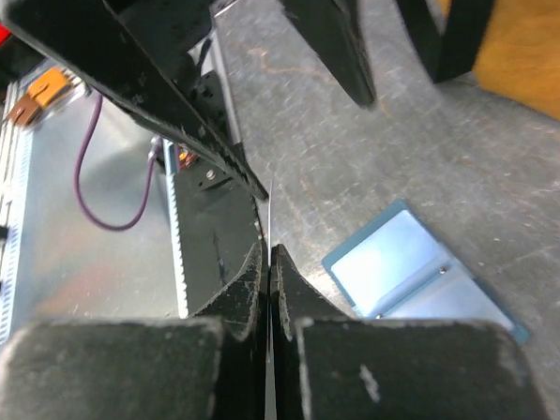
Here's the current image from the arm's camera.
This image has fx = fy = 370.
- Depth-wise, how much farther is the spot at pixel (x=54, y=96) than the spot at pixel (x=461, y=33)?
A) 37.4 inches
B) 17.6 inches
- B
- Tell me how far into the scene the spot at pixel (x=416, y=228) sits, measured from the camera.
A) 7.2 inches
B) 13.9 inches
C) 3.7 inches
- B
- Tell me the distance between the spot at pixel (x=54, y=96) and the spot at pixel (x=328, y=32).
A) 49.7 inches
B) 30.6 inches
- B
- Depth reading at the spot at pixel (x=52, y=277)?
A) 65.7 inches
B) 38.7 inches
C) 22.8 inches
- C
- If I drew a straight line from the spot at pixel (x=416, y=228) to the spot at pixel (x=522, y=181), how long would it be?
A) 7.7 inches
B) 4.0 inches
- B
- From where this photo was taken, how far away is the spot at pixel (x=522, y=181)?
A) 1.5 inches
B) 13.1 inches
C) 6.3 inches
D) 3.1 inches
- B
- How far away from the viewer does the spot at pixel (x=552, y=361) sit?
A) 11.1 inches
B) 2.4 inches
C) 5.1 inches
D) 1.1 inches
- A
